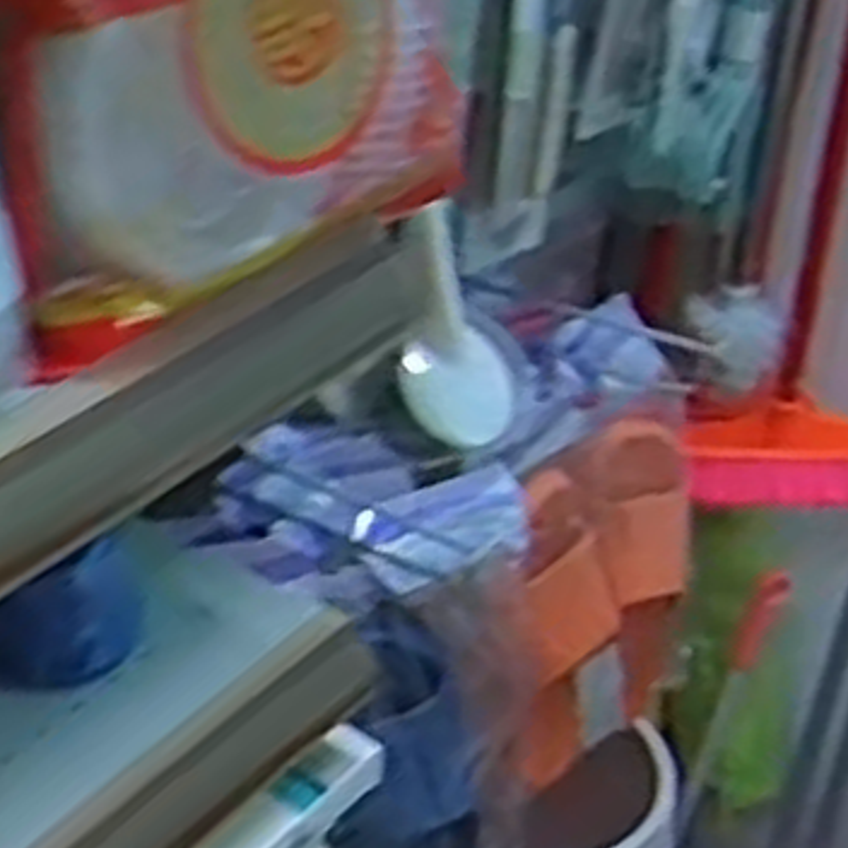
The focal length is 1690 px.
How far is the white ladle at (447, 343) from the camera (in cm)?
79.5
